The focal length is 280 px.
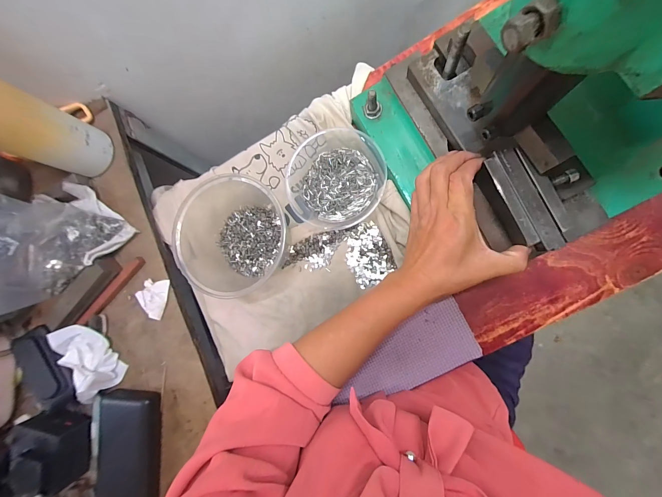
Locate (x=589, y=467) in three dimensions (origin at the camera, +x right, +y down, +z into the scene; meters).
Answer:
(0.856, 0.725, 0.937)

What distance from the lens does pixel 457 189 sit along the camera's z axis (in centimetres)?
25.1

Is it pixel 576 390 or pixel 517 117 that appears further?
pixel 576 390

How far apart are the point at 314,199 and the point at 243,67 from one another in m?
0.280

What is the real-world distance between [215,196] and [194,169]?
23.2cm

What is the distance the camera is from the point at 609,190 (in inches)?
11.24

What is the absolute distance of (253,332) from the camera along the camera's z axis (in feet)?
1.237

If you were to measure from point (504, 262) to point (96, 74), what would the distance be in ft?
1.824

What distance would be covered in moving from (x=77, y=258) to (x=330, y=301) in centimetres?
35.1

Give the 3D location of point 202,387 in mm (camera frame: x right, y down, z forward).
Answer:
(-168, 181, 369)

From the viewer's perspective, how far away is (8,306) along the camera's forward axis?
35.5 centimetres

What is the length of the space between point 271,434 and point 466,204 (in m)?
0.258

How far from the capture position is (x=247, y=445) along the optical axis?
0.752 feet

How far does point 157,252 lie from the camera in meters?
0.387

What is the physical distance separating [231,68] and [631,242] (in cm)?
60.2

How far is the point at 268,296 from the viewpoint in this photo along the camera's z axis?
0.387 meters

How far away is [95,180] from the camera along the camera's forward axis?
0.410m

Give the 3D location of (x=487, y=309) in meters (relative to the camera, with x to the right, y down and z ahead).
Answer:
(0.197, 0.076, 0.354)

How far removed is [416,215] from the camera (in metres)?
0.288

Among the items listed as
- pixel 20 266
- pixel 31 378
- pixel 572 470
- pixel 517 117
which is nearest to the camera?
pixel 517 117

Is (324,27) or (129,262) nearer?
(129,262)

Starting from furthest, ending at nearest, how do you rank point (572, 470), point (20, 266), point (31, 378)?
point (572, 470)
point (31, 378)
point (20, 266)

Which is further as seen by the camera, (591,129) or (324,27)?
(324,27)
